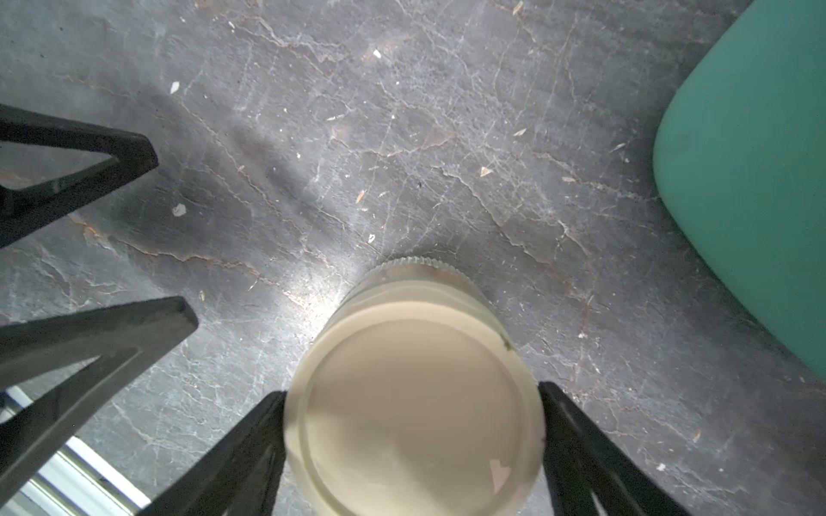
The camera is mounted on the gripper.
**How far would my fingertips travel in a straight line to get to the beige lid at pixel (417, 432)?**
around 0.4 inches

